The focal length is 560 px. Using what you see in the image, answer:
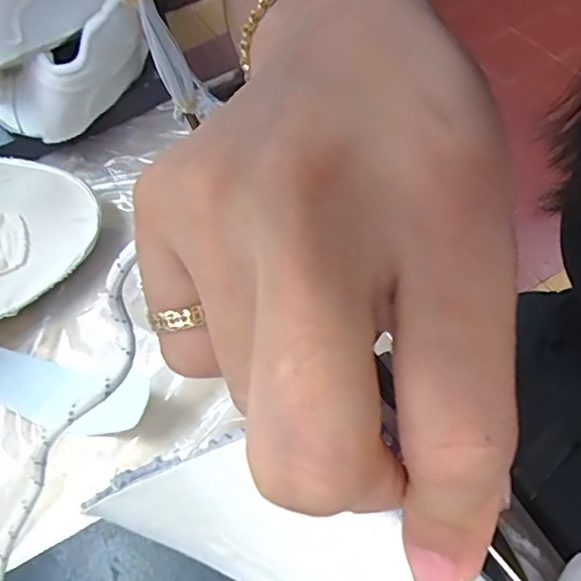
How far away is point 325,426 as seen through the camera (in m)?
0.078

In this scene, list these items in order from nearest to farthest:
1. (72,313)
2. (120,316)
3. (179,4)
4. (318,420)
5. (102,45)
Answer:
(318,420), (120,316), (72,313), (102,45), (179,4)

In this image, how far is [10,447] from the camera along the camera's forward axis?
1.330 ft

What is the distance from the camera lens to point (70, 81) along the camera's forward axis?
19.94 inches

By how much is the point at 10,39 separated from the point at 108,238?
7.23 inches

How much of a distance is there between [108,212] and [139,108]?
132mm

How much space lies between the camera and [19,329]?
451mm

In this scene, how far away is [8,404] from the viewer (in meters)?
0.416

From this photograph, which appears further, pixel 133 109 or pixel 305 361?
pixel 133 109

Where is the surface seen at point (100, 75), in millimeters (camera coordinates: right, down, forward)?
(-173, -197, 522)

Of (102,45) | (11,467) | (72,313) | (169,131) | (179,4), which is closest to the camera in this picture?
(11,467)

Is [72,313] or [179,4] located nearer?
[72,313]

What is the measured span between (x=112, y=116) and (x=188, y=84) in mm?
151

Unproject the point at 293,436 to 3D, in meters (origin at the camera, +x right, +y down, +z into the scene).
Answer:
(0.001, 0.020, 0.079)

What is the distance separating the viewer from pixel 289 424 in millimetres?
79

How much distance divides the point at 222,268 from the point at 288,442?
39 mm

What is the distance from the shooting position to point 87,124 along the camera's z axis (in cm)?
55.3

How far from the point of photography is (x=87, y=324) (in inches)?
18.15

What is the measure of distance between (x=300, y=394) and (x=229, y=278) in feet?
0.111

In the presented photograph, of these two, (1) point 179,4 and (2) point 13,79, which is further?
(1) point 179,4

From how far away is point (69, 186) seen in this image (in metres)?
0.501

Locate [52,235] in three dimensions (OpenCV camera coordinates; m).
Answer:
(-0.208, -0.049, 0.505)

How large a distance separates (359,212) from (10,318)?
1.413ft
